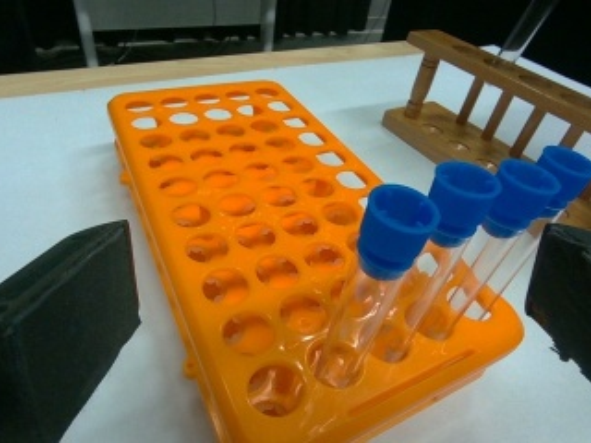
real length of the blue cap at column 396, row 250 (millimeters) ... 23
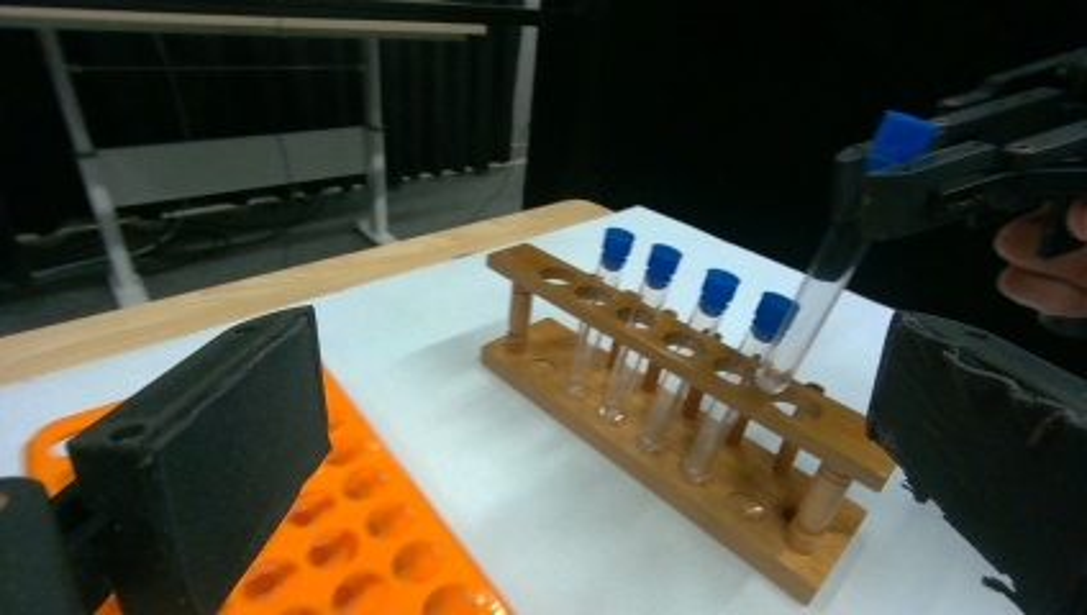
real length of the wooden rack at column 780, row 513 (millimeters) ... 252
